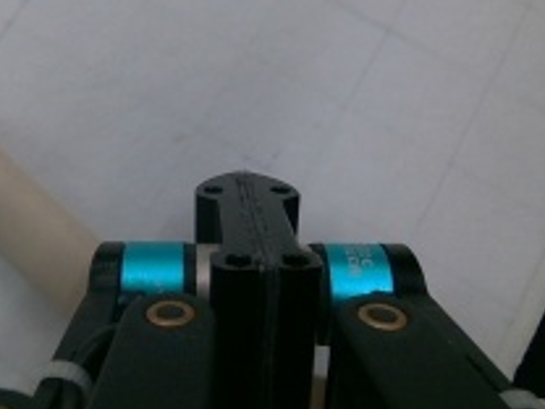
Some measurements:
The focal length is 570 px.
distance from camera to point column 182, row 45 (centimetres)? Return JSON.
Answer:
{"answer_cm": 12.0}
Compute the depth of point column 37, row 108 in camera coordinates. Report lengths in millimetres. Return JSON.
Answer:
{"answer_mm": 113}
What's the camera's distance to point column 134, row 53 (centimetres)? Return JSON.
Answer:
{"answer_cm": 11.8}
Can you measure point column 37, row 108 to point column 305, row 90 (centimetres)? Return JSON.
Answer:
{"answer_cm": 5.6}
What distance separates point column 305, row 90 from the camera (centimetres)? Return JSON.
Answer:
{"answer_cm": 12.1}
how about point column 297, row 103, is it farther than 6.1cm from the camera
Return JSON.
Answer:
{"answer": true}
